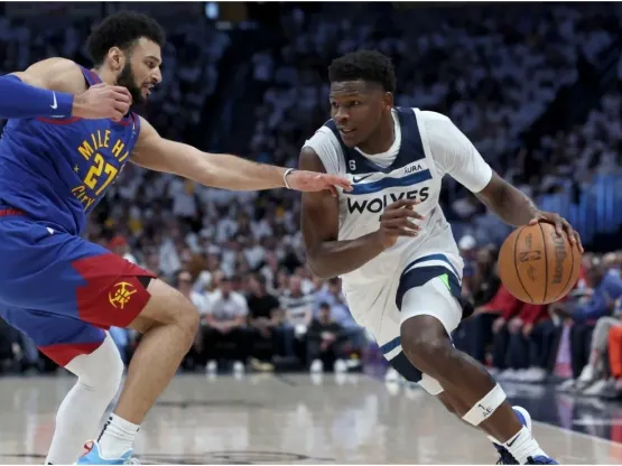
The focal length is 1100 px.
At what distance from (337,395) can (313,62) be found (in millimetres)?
11186

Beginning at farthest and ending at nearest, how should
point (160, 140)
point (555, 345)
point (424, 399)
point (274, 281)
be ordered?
point (274, 281)
point (555, 345)
point (424, 399)
point (160, 140)

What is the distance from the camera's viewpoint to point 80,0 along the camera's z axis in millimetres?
20870

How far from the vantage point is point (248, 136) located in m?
20.1

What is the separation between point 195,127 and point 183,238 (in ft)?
12.6

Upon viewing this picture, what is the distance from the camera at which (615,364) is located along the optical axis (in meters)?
10.3

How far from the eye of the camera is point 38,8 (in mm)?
20782

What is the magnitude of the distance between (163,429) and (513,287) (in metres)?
3.66

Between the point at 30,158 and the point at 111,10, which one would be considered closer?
the point at 30,158

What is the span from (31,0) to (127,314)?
17690mm

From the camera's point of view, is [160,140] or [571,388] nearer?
[160,140]

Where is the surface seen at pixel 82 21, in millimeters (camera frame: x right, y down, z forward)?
(-4375, -4044, 20964)

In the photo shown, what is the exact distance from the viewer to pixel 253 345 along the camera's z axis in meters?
14.8

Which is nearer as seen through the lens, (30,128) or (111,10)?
(30,128)

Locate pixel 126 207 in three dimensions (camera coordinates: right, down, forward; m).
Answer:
(-3.07, -0.42, 18.19)

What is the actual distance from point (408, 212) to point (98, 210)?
13.8 metres

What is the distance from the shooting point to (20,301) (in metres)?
4.33

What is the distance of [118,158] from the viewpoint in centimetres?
464

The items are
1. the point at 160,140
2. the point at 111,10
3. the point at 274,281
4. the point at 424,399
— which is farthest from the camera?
the point at 111,10

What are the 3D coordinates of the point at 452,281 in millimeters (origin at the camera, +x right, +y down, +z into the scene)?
(673, 232, 5278)

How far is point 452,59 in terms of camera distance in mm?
20673

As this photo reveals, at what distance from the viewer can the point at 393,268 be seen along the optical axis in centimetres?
538

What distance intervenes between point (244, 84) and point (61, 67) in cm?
1649
